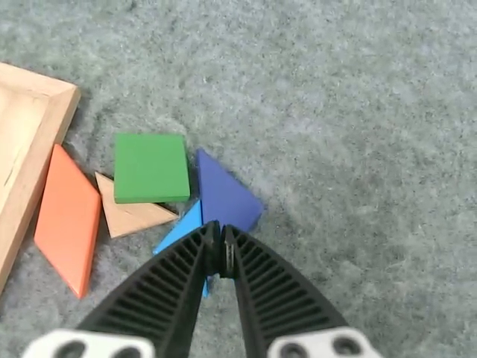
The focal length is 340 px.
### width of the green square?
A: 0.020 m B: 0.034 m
B

